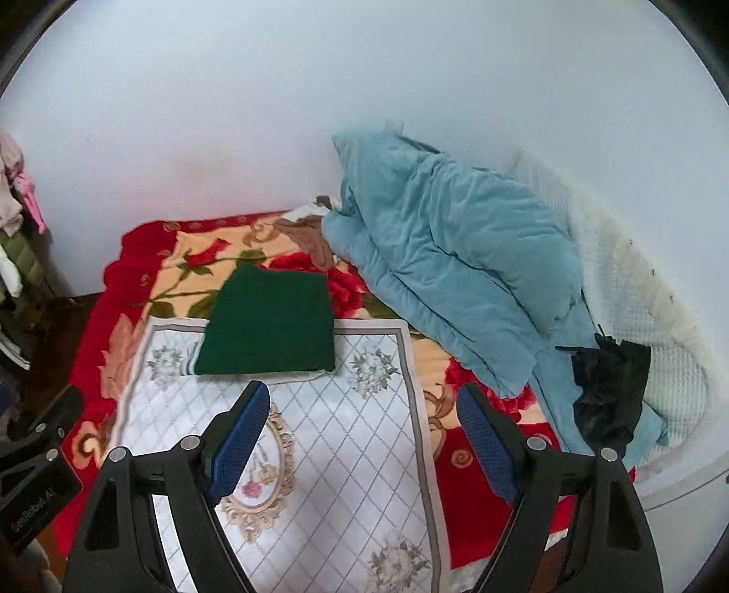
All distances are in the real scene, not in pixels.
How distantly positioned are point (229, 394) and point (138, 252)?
34.54 inches

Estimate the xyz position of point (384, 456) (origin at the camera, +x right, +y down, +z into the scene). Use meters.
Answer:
(0.056, 0.416, 0.688)

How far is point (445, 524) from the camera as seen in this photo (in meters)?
0.565

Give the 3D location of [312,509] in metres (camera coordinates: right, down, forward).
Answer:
(-0.130, 0.518, 0.562)

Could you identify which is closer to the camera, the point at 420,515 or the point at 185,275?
the point at 420,515

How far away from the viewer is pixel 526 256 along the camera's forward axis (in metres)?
0.755

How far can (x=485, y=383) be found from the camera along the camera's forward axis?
2.754 ft

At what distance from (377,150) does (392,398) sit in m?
0.943

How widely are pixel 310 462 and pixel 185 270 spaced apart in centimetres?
88.7

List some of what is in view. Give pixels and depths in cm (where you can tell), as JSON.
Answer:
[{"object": "bunched light blue quilt", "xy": [455, 260], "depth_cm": 91.4}, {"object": "red floral blanket", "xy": [464, 456], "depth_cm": 70.4}, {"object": "white patterned mat", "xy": [346, 433], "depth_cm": 71.6}, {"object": "dark green garment", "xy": [270, 321]}]

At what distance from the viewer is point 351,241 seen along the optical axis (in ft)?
3.571

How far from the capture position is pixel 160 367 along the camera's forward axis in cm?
71.7

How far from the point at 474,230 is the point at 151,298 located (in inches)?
47.61

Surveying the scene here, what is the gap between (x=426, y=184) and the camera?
96.6 cm

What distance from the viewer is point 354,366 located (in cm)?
85.0

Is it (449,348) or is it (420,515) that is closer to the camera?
(420,515)

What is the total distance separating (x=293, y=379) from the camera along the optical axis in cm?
79.6

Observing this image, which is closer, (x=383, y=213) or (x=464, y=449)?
(x=464, y=449)
